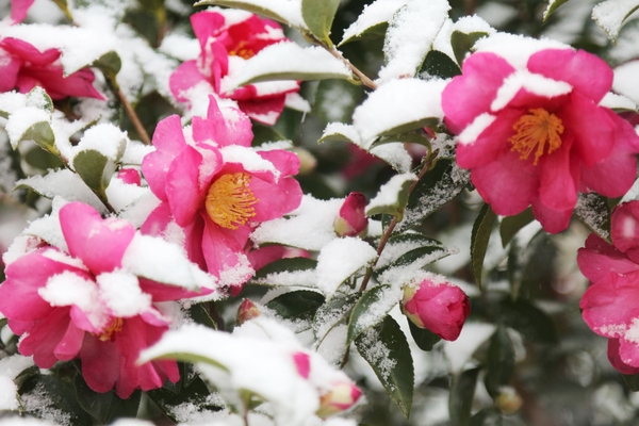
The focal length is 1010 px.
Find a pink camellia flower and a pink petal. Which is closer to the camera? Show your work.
Pink camellia flower: pixel (216, 190), depth: about 38.9 cm
Pink petal: pixel (574, 70), depth: about 34.0 cm
Compare the depths: 34.0 < 38.9
Closer: pink petal
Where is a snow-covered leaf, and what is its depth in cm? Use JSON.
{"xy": [390, 361], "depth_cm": 39.7}
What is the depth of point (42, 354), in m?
0.372
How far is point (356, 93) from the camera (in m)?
0.513
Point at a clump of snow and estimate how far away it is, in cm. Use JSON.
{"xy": [342, 262], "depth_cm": 38.1}
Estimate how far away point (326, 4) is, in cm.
37.2
